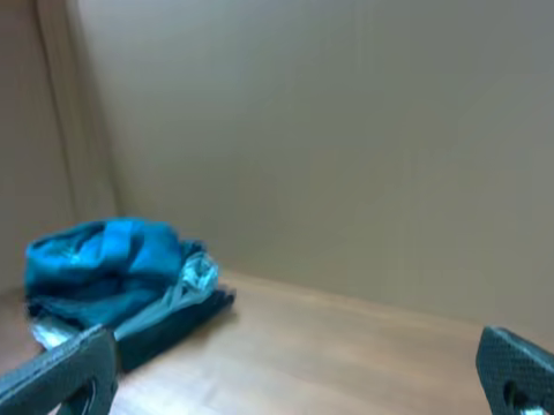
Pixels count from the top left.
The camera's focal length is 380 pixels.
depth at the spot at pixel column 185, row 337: 64.3cm.
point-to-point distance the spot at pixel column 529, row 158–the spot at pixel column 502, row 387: 50.9cm.
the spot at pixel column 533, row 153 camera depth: 47.8cm.
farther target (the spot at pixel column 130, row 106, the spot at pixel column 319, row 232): The spot at pixel column 130, row 106.
